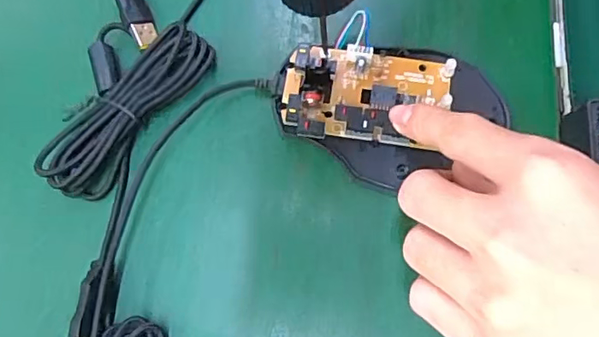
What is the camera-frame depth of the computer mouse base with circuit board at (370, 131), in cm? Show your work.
Opposite edges: (275, 111), (510, 120)
True size across the line of sight ≈ 11.3 cm
Size in the image = √((510 − 275)² + (120 − 111)²) = 235 px
Focal length ≈ 520 px
Depth = focal length × true size / size in the image = 520 × 11.3 / 235 = 25.0 cm
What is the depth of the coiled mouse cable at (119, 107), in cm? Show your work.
Opposite edges: (56, 189), (206, 41)
True size across the line of sight ≈ 10.3 cm
Size in the image = √((206 − 56)² + (189 − 41)²) = 211 px
Depth = focal length × true size / size in the image = 520 × 10.3 / 211 = 25.4 cm
